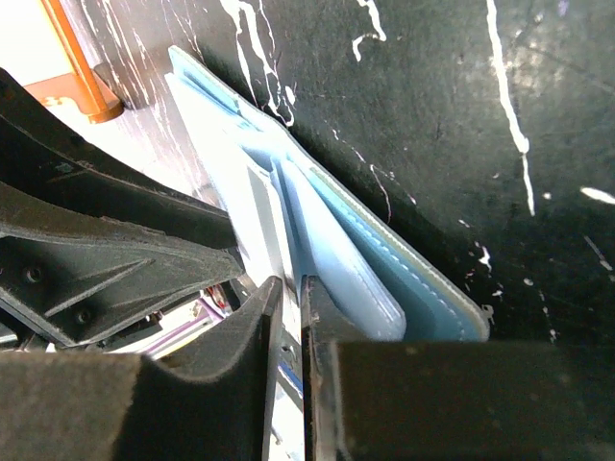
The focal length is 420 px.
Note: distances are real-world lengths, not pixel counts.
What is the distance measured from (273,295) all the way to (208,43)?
0.092 meters

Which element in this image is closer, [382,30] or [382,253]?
[382,30]

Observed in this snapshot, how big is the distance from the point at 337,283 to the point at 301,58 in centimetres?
6.1

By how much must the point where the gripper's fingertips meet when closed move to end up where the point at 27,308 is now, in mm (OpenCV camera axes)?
(-103, 11, 13)

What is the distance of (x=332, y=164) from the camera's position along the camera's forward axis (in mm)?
110

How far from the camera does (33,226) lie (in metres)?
0.144

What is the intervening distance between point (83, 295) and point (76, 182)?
1.93 inches

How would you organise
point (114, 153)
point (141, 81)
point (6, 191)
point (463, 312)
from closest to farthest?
point (463, 312) < point (6, 191) < point (141, 81) < point (114, 153)

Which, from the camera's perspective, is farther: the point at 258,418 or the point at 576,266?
the point at 258,418

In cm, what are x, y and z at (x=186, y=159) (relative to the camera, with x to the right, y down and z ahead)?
(-8.0, -4.7, 27.8)

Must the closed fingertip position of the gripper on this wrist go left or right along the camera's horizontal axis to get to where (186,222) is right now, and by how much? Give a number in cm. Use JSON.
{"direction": "left", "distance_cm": 4.9}

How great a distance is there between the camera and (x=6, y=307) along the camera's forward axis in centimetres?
16.4

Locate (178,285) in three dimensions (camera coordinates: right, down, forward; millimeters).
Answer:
(-56, 24, 180)

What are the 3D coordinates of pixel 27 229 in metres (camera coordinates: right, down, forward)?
(-0.096, 0.000, 0.143)

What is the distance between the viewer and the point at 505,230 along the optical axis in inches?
2.72

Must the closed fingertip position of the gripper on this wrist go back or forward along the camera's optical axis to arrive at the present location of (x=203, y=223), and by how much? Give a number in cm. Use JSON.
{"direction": "forward", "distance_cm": 4.4}

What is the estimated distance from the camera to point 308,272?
5.40 inches

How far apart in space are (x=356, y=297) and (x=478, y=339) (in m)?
0.036

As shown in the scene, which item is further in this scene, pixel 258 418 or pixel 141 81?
pixel 141 81

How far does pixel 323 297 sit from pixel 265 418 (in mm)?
35

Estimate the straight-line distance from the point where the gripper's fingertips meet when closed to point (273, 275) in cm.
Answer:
0.7

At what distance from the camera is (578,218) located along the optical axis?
57mm

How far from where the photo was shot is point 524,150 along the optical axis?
0.195 feet

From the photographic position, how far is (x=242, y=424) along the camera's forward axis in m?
0.067

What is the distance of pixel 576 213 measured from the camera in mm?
57

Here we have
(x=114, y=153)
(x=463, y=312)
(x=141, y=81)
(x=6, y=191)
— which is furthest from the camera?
(x=114, y=153)
